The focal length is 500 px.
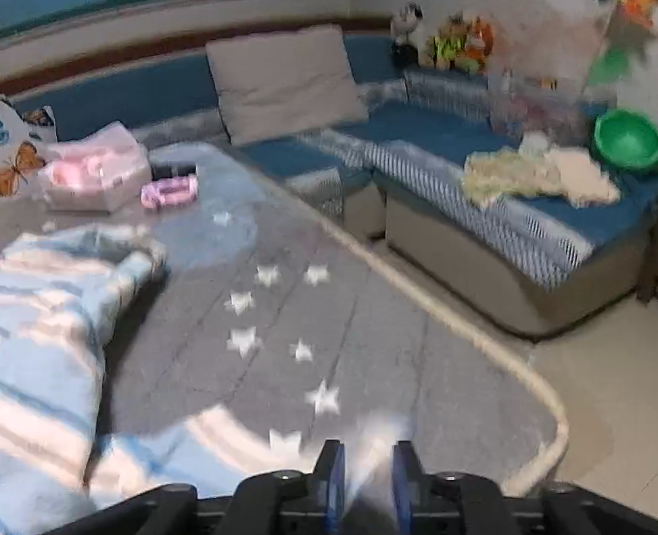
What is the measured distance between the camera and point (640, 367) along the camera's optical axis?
45.91 inches

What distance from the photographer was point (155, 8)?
2301mm

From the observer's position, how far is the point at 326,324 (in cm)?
33.3

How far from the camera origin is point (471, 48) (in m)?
2.039

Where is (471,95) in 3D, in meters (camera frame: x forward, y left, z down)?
(1.909, -0.564, -0.715)

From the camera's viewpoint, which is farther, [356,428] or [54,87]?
[54,87]

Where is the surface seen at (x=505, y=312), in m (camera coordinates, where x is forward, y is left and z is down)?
(1.331, -0.488, 0.119)

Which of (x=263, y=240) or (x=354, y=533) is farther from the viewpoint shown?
(x=263, y=240)

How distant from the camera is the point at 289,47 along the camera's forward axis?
1.960 m

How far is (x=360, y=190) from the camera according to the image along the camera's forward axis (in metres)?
1.654

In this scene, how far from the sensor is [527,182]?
1.310 meters

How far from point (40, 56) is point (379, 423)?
2632 millimetres

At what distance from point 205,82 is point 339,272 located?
1.811m

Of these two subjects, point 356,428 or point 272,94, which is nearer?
point 356,428

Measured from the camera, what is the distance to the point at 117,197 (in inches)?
20.90

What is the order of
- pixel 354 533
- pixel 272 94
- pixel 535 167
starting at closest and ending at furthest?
pixel 354 533 < pixel 535 167 < pixel 272 94

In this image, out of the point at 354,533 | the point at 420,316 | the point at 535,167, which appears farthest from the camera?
the point at 535,167

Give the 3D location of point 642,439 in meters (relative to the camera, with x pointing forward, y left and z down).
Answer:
(0.959, -0.733, 0.387)

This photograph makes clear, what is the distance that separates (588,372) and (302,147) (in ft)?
4.031

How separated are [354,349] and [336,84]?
6.314 feet

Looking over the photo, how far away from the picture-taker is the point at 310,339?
32.1cm

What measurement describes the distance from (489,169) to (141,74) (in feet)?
4.507

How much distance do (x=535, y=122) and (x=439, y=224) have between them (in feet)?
1.880
